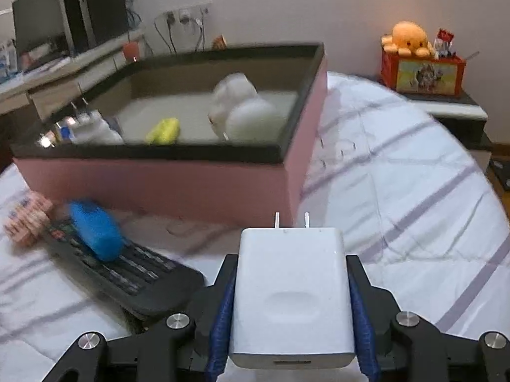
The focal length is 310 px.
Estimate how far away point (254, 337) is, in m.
0.082
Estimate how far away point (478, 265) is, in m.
0.146
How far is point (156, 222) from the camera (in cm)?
19.8
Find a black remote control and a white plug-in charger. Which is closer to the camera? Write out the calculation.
Black remote control: at (153, 286), depth ≈ 13.0 cm
White plug-in charger: at (291, 309), depth ≈ 8.9 cm
Compare the depths: 8.9 < 13.0
Closer to the camera: white plug-in charger
